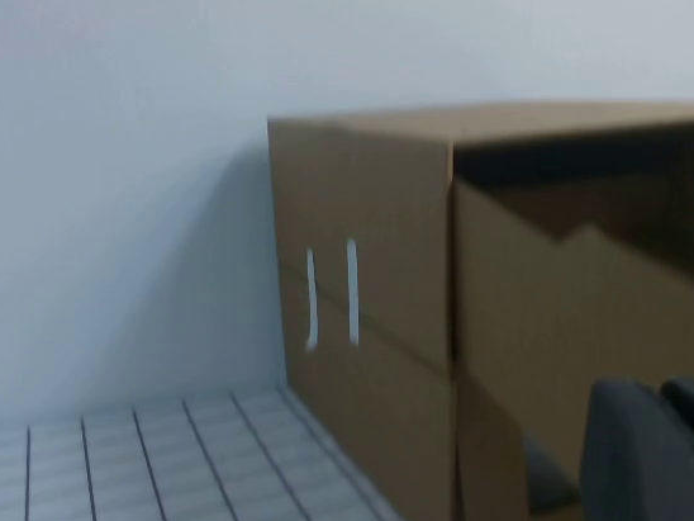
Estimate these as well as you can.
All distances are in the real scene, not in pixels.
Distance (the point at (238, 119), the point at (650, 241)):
33.5 centimeters
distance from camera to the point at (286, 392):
70.9 centimeters
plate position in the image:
No plate visible
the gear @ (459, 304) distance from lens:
Gear not found
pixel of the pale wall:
(107, 148)
